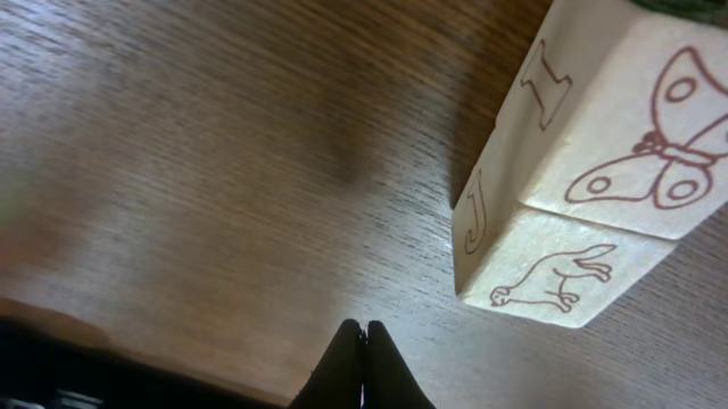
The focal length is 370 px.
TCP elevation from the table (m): 0.031
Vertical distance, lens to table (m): 0.080
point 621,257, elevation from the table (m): 0.030
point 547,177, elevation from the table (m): 0.030
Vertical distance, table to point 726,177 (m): 0.031
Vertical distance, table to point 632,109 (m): 0.031
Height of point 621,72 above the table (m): 0.030
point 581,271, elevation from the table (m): 0.030
